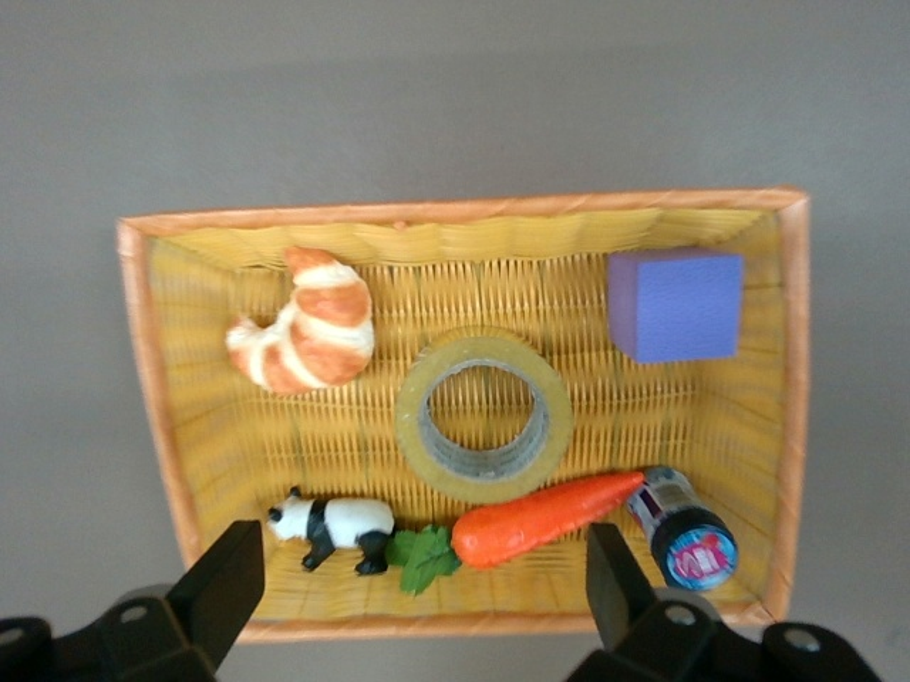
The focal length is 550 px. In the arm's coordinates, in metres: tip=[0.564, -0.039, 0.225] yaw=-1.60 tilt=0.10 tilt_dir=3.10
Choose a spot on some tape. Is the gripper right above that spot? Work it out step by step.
Tape: pixel (498, 475)
Where the gripper would land: (445, 373)
Gap right in the picture ~ 0.034 m
Gap up in the picture ~ -0.060 m
Picture right, in the arm's axes = (cos(yaw), sin(yaw)) = (cos(-1.60), sin(-1.60)) = (-0.029, -1.000)
Picture up, in the arm's axes = (-sin(yaw), cos(yaw)) = (1.000, -0.029)
Move = gap right * picture right + gap up * picture up = 0.034 * (-0.029, -1.000) + (-0.060) * (1.000, -0.029) = (-0.061, -0.032) m
Goal = tip + move = (0.564, -0.039) + (-0.061, -0.032) = (0.503, -0.071) m
Distance to move = sqrt((-0.061)**2 + (-0.032)**2) = 0.069 m
Lined up (within 0.02 m)? 0.069 >= 0.02, so no
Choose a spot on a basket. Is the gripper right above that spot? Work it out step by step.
Basket: pixel (516, 266)
Where the gripper would land: (445, 373)
Gap right in the picture ~ 0.051 m
Gap up in the picture ~ 0.075 m
Picture right, in the arm's axes = (cos(yaw), sin(yaw)) = (cos(-1.60), sin(-1.60)) = (-0.029, -1.000)
Picture up, in the arm's axes = (-sin(yaw), cos(yaw)) = (1.000, -0.029)
Move = gap right * picture right + gap up * picture up = 0.051 * (-0.029, -1.000) + 0.075 * (1.000, -0.029) = (0.074, -0.053) m
Goal = tip + move = (0.564, -0.039) + (0.074, -0.053) = (0.638, -0.092) m
Distance to move = sqrt(0.074**2 + (-0.053)**2) = 0.091 m
Lined up (within 0.02 m)? 0.091 >= 0.02, so no
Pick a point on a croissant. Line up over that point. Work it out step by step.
Croissant: pixel (317, 347)
Where the gripper would land: (445, 373)
Gap right in the picture ~ -0.076 m
Gap up in the picture ~ 0.031 m
Picture right, in the arm's axes = (cos(yaw), sin(yaw)) = (cos(-1.60), sin(-1.60)) = (-0.029, -1.000)
Picture up, in the arm's axes = (-sin(yaw), cos(yaw)) = (1.000, -0.029)
Move = gap right * picture right + gap up * picture up = -0.076 * (-0.029, -1.000) + 0.031 * (1.000, -0.029) = (0.033, 0.075) m
Goal = tip + move = (0.564, -0.039) + (0.033, 0.075) = (0.597, 0.036) m
Distance to move = sqrt(0.033**2 + 0.075**2) = 0.082 m
Lined up before moving (within 0.02 m)? 0.082 >= 0.02, so no
